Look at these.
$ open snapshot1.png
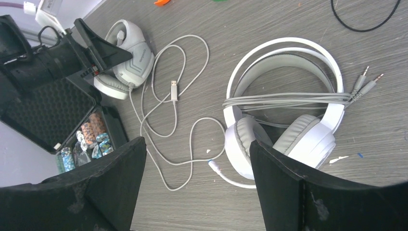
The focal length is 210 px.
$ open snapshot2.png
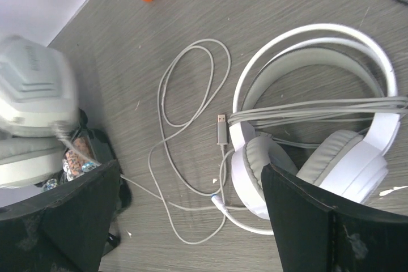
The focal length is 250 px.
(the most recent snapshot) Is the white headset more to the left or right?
Right.
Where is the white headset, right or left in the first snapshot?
Left.
